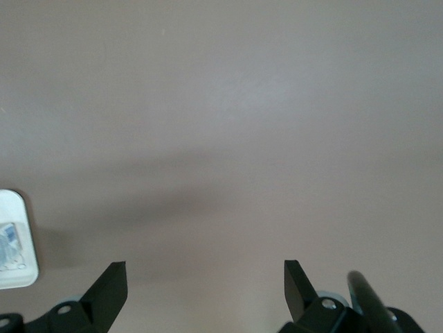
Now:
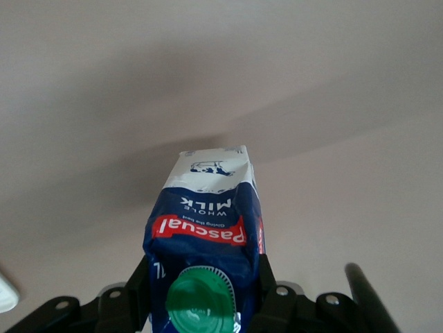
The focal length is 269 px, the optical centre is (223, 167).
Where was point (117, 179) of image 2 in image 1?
[152, 187]
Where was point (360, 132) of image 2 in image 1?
[323, 185]
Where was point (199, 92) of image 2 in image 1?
[222, 139]
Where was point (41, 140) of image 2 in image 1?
[112, 150]
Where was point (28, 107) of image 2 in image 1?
[114, 127]
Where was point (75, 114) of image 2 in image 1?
[141, 137]
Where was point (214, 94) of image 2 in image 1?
[231, 142]
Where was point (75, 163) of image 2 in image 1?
[128, 170]
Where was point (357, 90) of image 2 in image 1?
[321, 156]
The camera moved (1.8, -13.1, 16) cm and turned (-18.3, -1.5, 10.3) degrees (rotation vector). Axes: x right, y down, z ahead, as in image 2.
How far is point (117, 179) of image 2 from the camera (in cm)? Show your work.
In image 1: (152, 187)
Lens distortion: small
Corrected for the turn = (152, 187) rotated by (18.3, 1.5, -10.3) degrees = (155, 112)
Shift in y = 112 − 179 = -67 px
Pixels from centre = 112 − 167 = -55 px
Depth = (focal length × move down − pixels from centre × move ahead) ÷ shift = (269 × (-13.1) − (-55) × 16) ÷ (-67) = (-3523.9 − (-880)) ÷ (-67) = -2643.9 ÷ (-67) = 39.5 cm
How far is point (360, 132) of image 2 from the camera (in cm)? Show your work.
In image 1: (323, 185)
Lens distortion: small
Corrected for the turn = (323, 185) rotated by (18.3, 1.5, -10.3) degrees = (329, 78)
Shift in y = 78 − 132 = -54 px
Pixels from centre = 78 − 167 = -89 px
Depth = (focal length × move down − pixels from centre × move ahead) ÷ shift = (269 × (-13.1) − (-89) × 16) ÷ (-54) = (-3523.9 − (-1424)) ÷ (-54) = -2099.9 ÷ (-54) = 38.9 cm
